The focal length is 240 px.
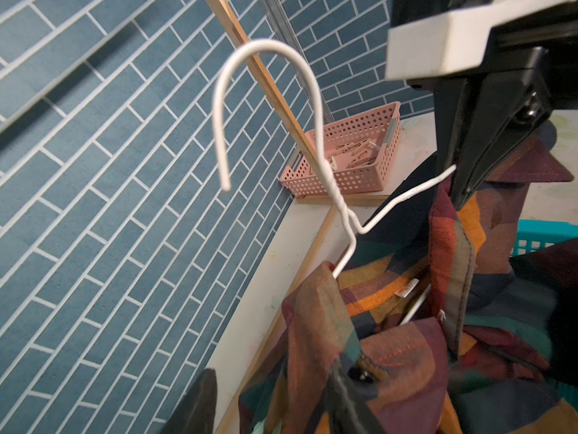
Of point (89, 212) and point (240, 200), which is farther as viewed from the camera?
point (240, 200)

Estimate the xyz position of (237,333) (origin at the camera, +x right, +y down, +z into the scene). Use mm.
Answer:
(-125, 263, 562)

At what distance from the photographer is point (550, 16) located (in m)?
0.130

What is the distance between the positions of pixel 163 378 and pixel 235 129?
1.873 ft

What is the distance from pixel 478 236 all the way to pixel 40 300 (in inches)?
23.12

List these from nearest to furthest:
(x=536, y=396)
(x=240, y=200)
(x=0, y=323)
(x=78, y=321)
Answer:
(x=536, y=396) → (x=0, y=323) → (x=78, y=321) → (x=240, y=200)

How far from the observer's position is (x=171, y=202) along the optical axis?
0.510 metres

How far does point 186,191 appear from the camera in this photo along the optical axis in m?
0.533

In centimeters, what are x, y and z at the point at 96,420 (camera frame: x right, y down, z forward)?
(-36.5, 36.0, 40.7)

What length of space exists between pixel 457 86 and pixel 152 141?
0.502 metres

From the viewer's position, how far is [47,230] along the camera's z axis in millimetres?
365

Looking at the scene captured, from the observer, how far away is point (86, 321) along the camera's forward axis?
401 millimetres

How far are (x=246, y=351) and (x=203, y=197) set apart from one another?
1.123 feet

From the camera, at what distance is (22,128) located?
13.68 inches

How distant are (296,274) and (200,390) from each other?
0.505 metres

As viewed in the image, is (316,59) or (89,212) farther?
(316,59)

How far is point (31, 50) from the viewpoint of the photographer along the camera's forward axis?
0.357 meters

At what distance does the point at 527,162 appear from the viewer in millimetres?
184

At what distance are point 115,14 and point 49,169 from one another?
11.31 inches

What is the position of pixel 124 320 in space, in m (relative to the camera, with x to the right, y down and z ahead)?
(-0.326, 0.193, 0.444)

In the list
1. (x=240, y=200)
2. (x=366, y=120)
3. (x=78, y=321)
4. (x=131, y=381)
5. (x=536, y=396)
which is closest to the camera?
(x=536, y=396)

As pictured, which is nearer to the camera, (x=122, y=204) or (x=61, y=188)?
(x=61, y=188)

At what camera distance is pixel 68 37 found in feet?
1.273
